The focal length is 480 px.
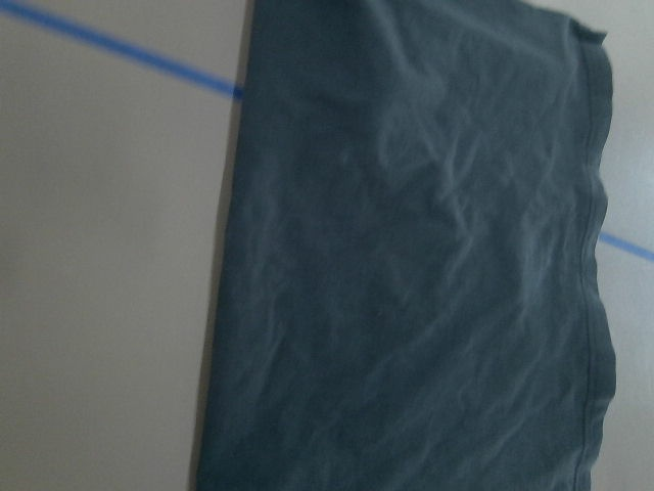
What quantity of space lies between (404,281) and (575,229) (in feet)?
0.641

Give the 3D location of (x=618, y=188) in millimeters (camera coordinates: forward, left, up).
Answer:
(481, -296, 60)

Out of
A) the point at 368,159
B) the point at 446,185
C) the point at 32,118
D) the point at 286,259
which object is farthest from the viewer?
the point at 446,185

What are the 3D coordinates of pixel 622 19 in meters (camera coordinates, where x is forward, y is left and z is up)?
(0.504, -0.315, 0.244)

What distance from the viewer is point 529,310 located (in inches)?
15.96

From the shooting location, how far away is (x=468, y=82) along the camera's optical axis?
394 millimetres

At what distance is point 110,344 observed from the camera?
26.1 cm

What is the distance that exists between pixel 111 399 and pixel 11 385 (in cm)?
4.9

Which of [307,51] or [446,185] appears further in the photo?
[446,185]

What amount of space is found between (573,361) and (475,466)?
0.136 meters

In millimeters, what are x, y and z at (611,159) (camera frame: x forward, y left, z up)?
(478, -286, 90)

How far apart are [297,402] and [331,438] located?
36 mm

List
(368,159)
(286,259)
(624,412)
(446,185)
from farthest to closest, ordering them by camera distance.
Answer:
(624,412) > (446,185) > (368,159) > (286,259)

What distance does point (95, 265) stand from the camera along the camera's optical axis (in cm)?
26.0

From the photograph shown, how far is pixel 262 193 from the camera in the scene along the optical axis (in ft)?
0.991

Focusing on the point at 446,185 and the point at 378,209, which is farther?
the point at 446,185

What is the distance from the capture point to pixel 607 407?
0.434 meters

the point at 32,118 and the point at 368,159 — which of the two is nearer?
the point at 32,118

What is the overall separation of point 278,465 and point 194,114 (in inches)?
8.85

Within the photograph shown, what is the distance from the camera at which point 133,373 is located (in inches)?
10.47

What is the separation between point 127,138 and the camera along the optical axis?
0.891ft

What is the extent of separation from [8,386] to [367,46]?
29.8cm

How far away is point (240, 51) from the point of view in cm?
30.7
